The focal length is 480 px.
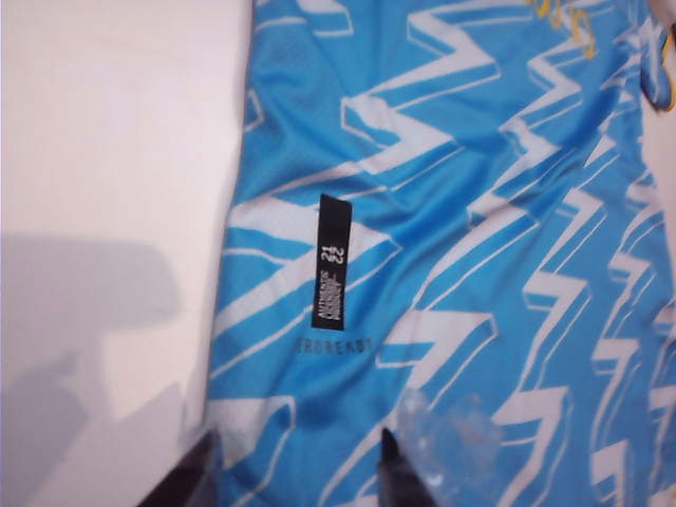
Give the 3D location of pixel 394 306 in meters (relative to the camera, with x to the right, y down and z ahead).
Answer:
(0.022, 0.024, 0.217)

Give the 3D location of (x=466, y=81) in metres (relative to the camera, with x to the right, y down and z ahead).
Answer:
(0.072, -0.104, 0.289)

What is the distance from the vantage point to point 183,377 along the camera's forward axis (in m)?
0.151

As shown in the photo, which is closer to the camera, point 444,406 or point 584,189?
point 444,406

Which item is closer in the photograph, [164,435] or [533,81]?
[164,435]

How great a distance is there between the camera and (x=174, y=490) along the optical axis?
78 millimetres

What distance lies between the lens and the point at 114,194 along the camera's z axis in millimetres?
147

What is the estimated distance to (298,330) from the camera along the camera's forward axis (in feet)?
0.589

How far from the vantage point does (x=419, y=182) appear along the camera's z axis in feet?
0.780

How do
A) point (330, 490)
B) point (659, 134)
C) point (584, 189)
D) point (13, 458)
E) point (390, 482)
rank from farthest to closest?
point (659, 134), point (584, 189), point (330, 490), point (13, 458), point (390, 482)

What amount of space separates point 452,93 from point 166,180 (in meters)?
0.182

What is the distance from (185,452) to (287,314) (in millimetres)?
56

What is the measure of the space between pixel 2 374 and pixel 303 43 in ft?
0.501

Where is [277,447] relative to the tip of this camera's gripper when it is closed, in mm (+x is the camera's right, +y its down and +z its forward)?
(-15, 29, 71)

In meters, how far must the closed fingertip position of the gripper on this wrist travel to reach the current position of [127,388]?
0.070

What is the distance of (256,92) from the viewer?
0.182m

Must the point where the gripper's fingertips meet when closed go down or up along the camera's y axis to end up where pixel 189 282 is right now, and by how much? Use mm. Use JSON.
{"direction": "up", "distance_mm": 29}

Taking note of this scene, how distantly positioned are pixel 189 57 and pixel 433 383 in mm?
173

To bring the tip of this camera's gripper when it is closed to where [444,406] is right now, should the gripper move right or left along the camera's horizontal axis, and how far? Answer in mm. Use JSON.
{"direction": "right", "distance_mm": 56}

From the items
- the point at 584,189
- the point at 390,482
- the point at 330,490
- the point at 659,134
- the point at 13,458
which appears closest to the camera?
the point at 390,482

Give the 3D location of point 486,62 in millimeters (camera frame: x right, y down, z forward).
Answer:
(89, -123, 308)

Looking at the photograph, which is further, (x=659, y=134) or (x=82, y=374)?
(x=659, y=134)

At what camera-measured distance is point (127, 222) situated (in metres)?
0.148

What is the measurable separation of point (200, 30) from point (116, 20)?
30 mm

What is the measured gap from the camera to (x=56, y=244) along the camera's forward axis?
13.4 centimetres

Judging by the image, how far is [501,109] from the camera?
31.1cm
